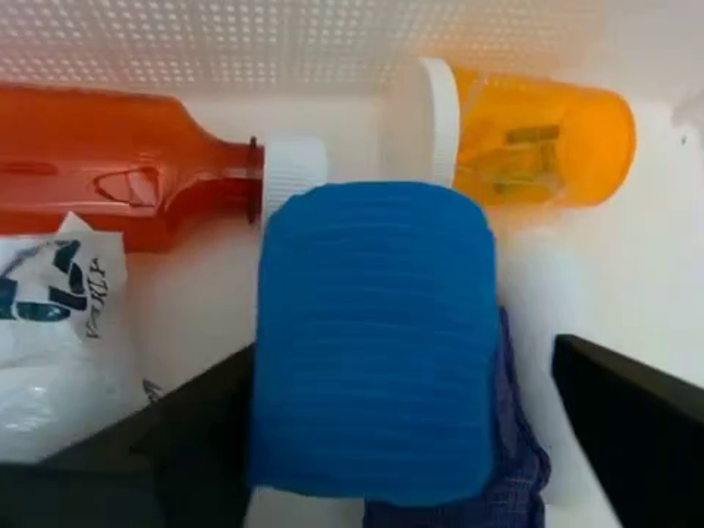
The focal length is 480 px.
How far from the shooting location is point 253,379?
87 millimetres

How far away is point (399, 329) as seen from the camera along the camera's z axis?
78 millimetres

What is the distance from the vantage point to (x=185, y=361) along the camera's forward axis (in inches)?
5.30

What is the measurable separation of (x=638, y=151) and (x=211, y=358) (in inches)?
6.52

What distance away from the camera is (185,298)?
0.138 meters

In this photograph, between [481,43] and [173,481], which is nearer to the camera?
[173,481]

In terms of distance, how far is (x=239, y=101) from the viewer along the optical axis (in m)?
0.151

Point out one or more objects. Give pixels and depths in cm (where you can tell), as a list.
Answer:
- white printed pouch (19, 338)
- white cap (292, 172)
- blue roll (371, 338): 7.8 cm
- orange pill bottle (525, 140): 13.7 cm

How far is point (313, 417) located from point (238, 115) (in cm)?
10.7

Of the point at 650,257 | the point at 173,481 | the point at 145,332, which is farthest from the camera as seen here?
the point at 650,257

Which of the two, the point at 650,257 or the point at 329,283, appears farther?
the point at 650,257

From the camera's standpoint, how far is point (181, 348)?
13.5 centimetres

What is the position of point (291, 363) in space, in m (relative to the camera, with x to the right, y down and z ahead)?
(-0.010, 0.016, 0.077)

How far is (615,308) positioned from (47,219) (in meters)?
0.169

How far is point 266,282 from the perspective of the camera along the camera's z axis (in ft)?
0.269

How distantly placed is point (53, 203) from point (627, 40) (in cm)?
17.2

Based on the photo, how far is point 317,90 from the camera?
0.152 metres

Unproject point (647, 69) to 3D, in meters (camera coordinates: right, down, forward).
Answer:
(0.104, -0.068, 0.163)
